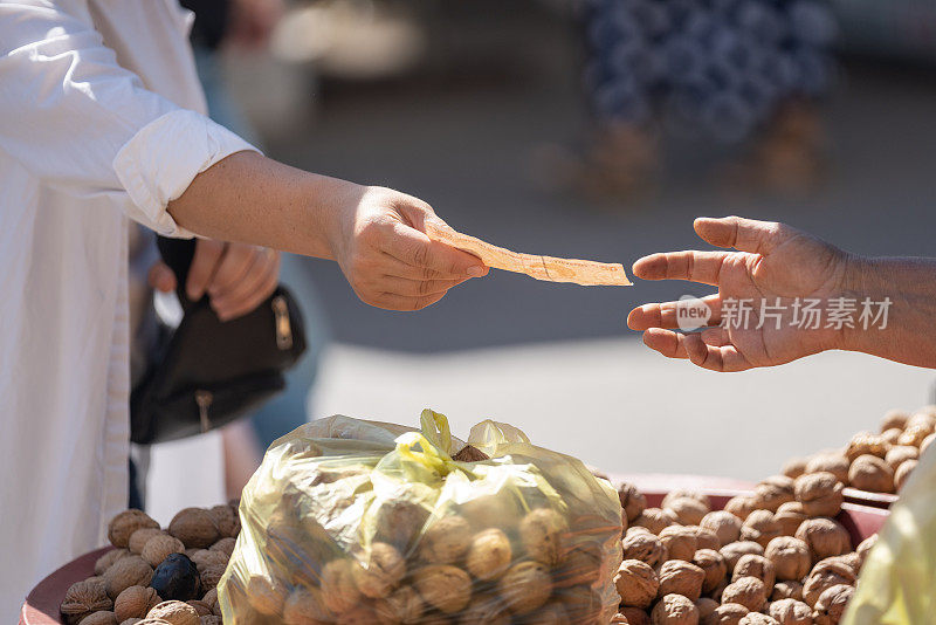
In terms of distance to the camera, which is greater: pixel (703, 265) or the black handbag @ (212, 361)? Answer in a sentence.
In this photo, of pixel (703, 265) and the black handbag @ (212, 361), the more distant one is the black handbag @ (212, 361).
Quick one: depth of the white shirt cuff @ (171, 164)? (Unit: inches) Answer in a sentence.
The white shirt cuff @ (171, 164) has a depth from the camera of 50.9 inches.
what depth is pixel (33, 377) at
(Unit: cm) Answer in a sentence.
The camera sees pixel (33, 377) at a depth of 145.4 centimetres.
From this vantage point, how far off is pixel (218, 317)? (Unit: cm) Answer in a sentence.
Relative to the camera, pixel (218, 317) sits at a depth of 159.2 centimetres.
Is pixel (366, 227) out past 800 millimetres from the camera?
yep
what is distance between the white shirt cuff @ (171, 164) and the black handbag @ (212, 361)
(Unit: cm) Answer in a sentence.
In the real scene, the white shirt cuff @ (171, 164) and the black handbag @ (212, 361) are separated by 34.5 centimetres, point to point.
